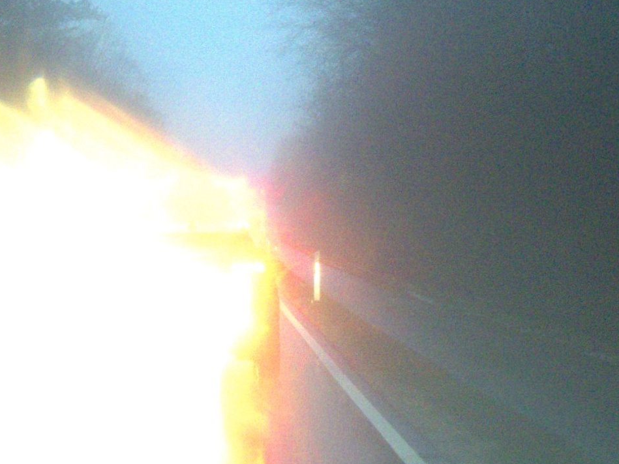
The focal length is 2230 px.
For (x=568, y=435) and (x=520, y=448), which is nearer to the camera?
(x=520, y=448)

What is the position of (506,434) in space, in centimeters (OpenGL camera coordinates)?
(149, -152, -1690)

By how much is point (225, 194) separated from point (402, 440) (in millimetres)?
5391

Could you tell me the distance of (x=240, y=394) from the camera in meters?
20.9

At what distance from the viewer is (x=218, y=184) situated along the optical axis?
21.1 m

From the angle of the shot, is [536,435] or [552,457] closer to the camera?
[552,457]

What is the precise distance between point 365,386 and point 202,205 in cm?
229

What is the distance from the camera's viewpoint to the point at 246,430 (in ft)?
68.7

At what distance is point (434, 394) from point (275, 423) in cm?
152

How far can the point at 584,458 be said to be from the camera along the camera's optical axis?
15.7 metres

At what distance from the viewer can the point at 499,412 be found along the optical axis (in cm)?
1980

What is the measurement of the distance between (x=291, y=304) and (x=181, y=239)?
121cm

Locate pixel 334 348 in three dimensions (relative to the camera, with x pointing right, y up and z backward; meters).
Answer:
(0.24, -1.09, -21.08)

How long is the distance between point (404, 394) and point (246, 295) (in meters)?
1.79

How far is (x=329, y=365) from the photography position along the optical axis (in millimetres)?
20919

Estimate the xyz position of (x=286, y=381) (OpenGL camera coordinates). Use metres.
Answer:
(-0.22, -1.40, -21.07)

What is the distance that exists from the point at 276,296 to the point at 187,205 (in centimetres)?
119

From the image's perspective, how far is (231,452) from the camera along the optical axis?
21.0m

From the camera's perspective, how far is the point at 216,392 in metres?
21.0

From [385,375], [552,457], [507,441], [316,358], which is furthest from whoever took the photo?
[385,375]

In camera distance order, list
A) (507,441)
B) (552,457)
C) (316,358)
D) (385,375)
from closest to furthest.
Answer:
1. (552,457)
2. (507,441)
3. (316,358)
4. (385,375)

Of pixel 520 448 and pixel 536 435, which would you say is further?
pixel 536 435

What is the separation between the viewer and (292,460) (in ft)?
68.9
